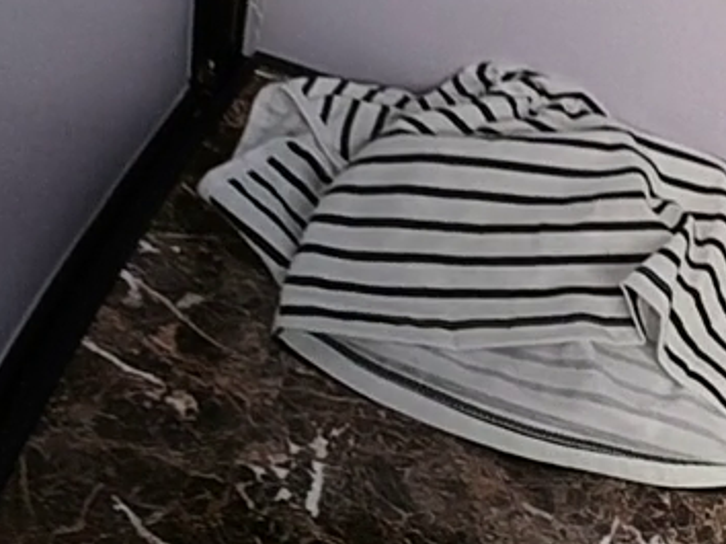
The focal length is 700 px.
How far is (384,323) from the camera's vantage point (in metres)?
0.35

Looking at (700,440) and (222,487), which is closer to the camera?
(222,487)

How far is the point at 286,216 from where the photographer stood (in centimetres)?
38.6

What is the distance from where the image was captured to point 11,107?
0.29 m

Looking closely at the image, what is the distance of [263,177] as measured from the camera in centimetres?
39.3

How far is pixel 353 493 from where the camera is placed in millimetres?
312

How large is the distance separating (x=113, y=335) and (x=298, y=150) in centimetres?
15.2

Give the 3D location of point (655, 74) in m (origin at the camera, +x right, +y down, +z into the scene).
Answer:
(0.184, -0.128, 0.410)

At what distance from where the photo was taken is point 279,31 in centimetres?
47.9

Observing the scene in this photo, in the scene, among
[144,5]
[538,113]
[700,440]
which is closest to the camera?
[700,440]

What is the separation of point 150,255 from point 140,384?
75 millimetres

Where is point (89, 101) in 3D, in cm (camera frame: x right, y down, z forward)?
(-15.0, -9.5, 36.2)

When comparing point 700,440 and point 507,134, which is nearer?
point 700,440

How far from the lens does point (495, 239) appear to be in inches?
14.65

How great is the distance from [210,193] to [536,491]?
23.0cm

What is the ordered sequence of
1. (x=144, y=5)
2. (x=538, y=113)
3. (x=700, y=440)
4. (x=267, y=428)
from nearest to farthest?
(x=267, y=428) < (x=700, y=440) < (x=144, y=5) < (x=538, y=113)

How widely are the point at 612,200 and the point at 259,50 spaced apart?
27.4 cm

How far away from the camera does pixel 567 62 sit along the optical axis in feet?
1.40

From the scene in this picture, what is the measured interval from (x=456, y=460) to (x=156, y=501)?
0.14 m

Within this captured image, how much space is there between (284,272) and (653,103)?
0.862 feet

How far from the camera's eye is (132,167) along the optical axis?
0.43m

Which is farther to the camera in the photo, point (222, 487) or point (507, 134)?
point (507, 134)

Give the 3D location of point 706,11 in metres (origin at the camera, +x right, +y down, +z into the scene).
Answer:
(0.202, -0.159, 0.366)
